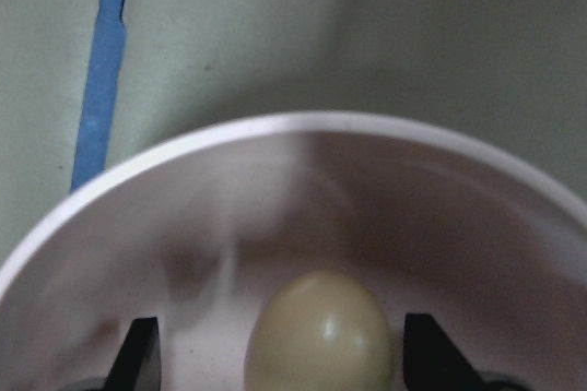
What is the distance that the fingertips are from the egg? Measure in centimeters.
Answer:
3.0 centimetres.
